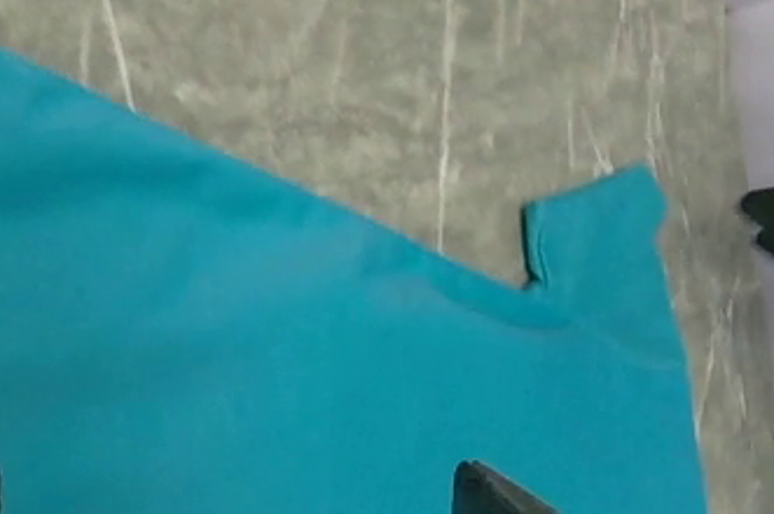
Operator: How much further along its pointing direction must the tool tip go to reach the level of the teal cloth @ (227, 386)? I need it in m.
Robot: 0.144 m
